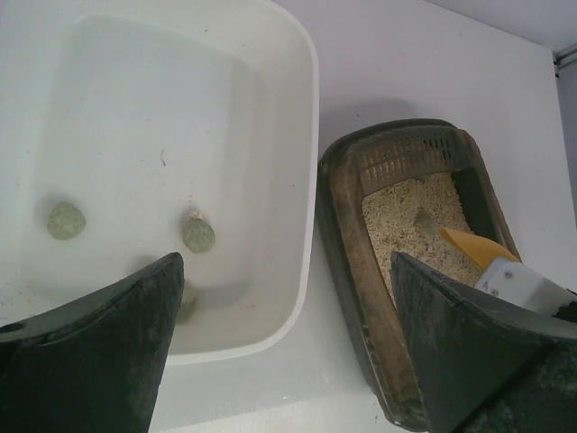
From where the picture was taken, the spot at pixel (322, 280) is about 432 millimetres away.
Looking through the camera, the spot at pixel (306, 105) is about 374 millimetres away.
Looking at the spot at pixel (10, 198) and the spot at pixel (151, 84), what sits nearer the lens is the spot at pixel (10, 198).
